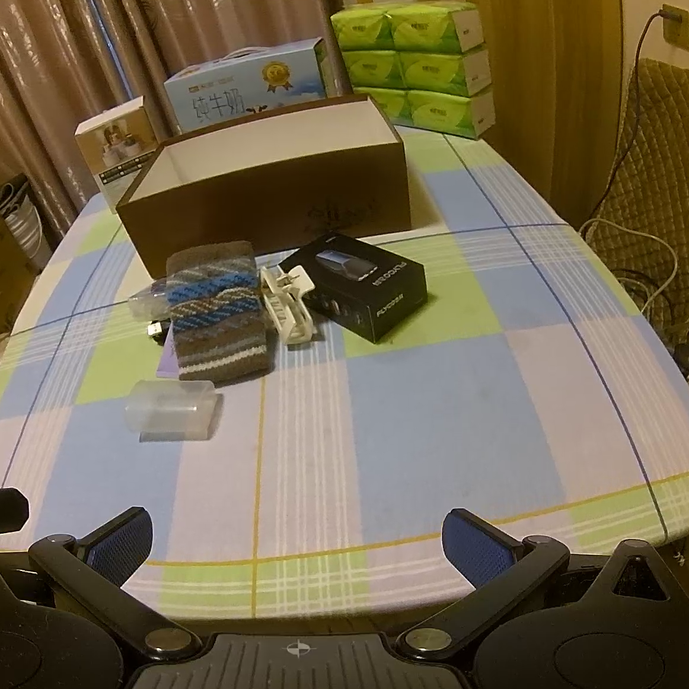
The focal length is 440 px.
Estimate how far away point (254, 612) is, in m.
0.275
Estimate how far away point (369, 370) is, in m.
0.382
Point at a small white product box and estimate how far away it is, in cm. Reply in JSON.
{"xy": [115, 143], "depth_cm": 63.6}
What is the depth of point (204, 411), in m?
0.379
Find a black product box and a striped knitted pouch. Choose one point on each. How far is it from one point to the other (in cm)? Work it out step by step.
Black product box: pixel (361, 286), depth ≈ 38.5 cm
Striped knitted pouch: pixel (218, 309), depth ≈ 41.4 cm
Offset across the image ≈ 13.4 cm
Depth offset = 41.4 − 38.5 = 2.9 cm
Total distance = √(offset across the image² + depth offset²) = √(13.4² + 2.9²) = 13.7 cm
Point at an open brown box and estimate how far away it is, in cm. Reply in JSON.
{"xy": [274, 196], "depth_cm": 46.4}
